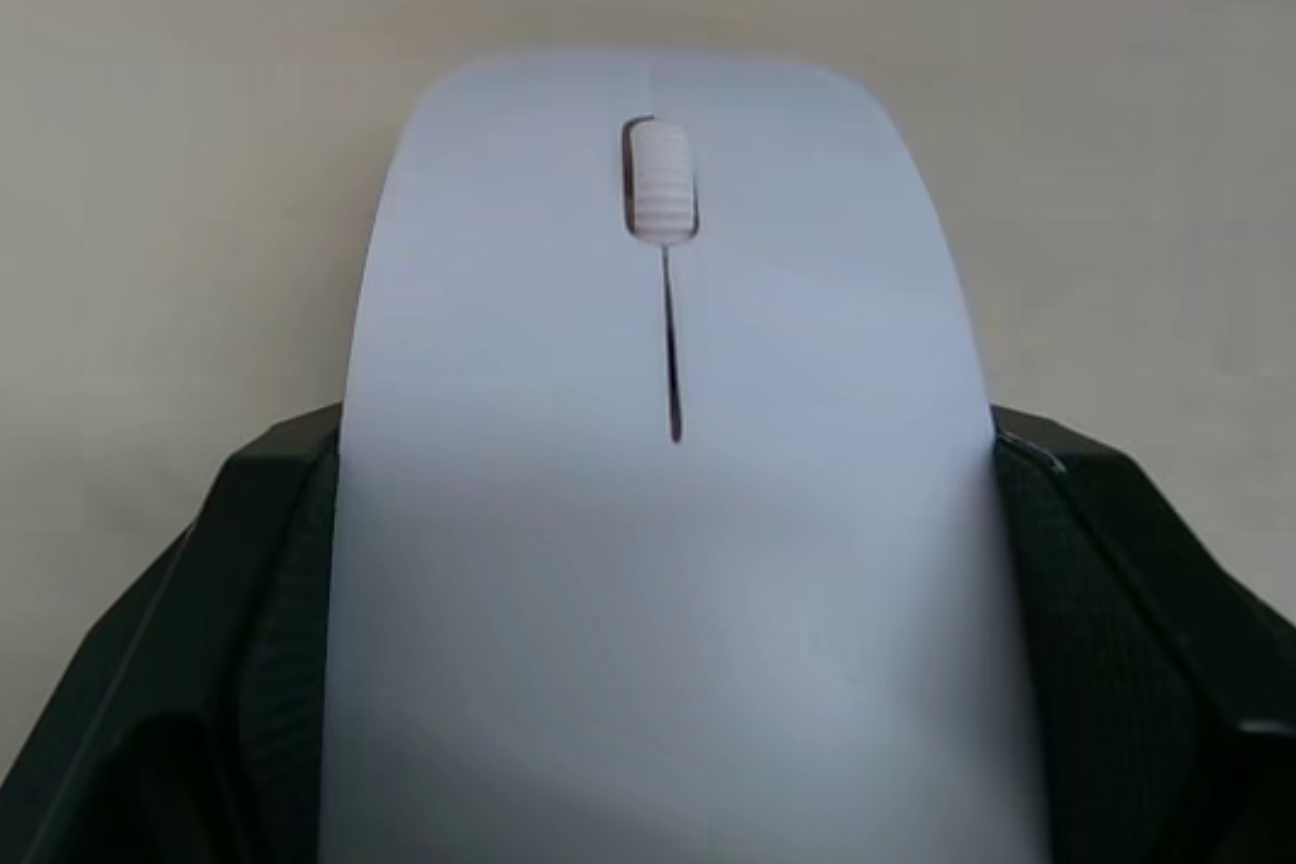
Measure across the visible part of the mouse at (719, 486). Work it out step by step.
Physical span: about 5.5 cm
Endpoints: (340, 486), (994, 486)
Apparent span = 994 - 340 = 654 px
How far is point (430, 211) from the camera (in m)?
0.10
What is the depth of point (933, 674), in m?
0.07
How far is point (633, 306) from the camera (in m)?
0.09
